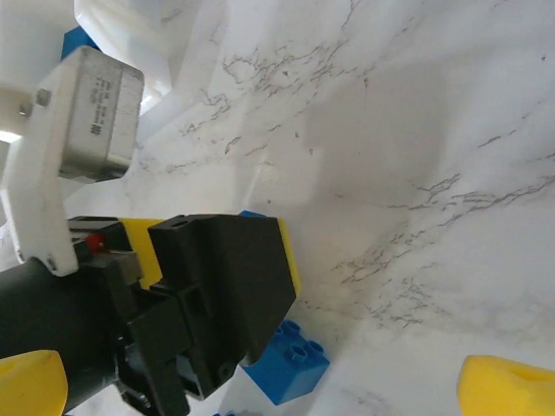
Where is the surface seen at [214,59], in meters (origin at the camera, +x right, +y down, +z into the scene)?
(-0.044, -0.103, 0.279)

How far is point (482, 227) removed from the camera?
0.167m

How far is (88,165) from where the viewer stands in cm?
13.8

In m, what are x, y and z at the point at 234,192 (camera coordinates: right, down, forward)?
(-0.027, -0.009, 0.248)

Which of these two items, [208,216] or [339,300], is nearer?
[208,216]

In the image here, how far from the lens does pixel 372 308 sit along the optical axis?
0.187 metres

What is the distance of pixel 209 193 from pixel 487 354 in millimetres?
176

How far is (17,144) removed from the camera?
0.144 metres

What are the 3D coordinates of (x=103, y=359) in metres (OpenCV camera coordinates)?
(-0.059, 0.052, 0.131)

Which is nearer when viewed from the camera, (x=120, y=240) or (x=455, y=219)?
(x=120, y=240)

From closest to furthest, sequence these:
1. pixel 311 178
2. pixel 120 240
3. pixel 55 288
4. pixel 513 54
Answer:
pixel 55 288
pixel 120 240
pixel 513 54
pixel 311 178

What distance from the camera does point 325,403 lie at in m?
0.192

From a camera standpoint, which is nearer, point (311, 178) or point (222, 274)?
point (222, 274)

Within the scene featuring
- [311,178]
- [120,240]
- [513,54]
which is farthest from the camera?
[311,178]

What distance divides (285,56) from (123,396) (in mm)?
199

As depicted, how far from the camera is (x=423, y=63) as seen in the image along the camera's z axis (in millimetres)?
193

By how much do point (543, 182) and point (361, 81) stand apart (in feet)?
0.318

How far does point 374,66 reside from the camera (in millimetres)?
208

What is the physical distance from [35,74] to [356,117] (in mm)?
271

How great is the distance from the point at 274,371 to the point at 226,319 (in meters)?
0.046

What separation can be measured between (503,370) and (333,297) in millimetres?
120

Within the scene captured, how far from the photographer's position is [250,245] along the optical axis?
0.149 m

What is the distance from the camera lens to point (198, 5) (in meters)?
0.299
